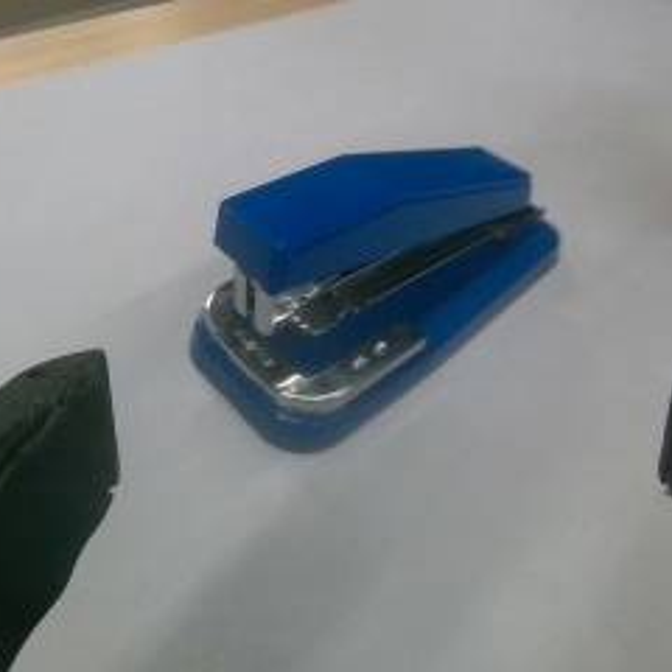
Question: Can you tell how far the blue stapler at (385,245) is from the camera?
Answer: 155 millimeters or so.

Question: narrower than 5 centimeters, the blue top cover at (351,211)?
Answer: yes

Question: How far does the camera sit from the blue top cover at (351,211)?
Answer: Estimated at 142 millimeters.

